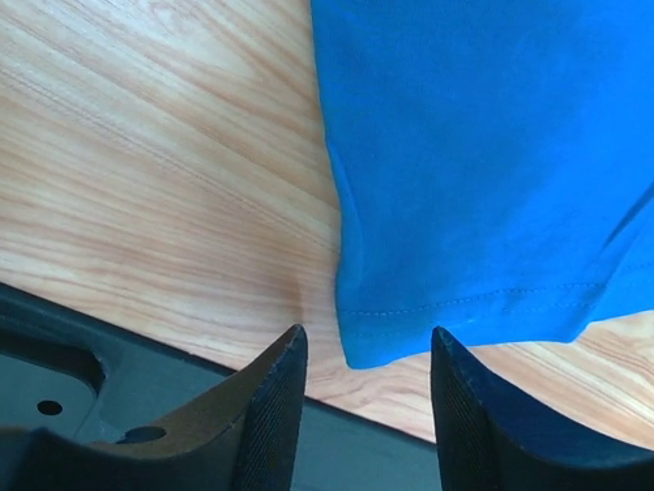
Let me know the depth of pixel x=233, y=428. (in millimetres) 77
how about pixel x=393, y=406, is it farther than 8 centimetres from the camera Yes.
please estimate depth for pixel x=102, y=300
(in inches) 5.6
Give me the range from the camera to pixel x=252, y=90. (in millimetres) 115
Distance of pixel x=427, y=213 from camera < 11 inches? Yes.
